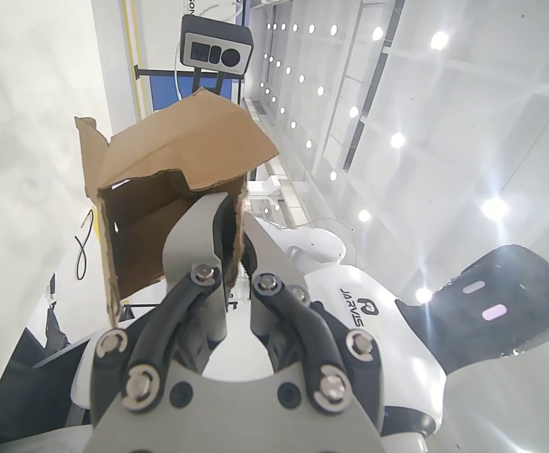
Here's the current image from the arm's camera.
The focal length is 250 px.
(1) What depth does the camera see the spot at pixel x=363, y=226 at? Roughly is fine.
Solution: 6.0 m
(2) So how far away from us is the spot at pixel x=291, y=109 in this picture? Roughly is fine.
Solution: 8.0 m
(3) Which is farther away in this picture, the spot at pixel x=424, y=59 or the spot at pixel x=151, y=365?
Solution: the spot at pixel x=424, y=59
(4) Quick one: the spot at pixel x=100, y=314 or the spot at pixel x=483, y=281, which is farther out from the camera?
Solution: the spot at pixel x=100, y=314
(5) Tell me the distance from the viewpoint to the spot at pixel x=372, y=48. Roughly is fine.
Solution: 5.4 m
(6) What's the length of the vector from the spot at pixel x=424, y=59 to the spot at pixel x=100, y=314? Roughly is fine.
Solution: 6.0 m
